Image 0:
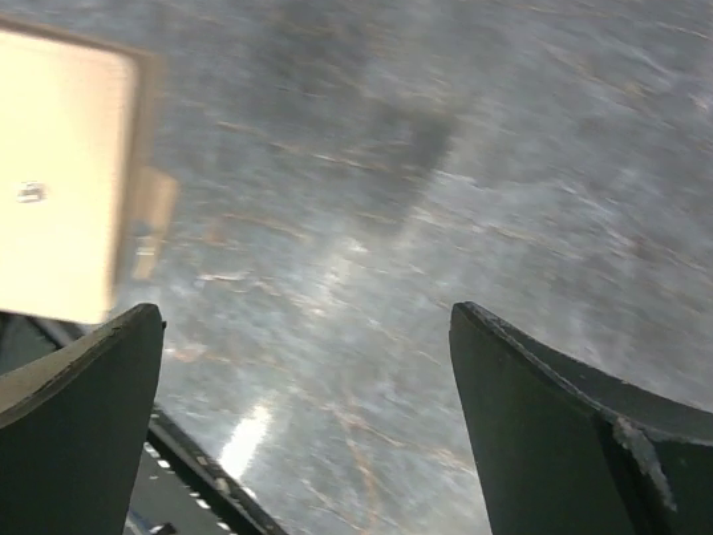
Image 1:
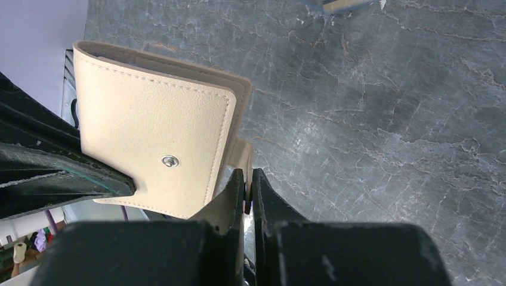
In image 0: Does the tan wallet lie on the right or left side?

left

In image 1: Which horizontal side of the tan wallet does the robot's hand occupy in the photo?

right

